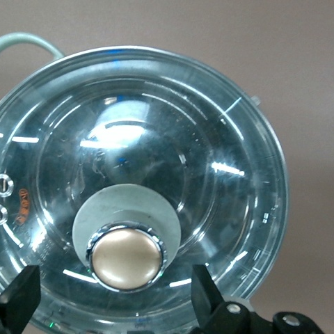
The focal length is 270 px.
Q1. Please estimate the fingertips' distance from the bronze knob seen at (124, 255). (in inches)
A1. roughly 0.8 in

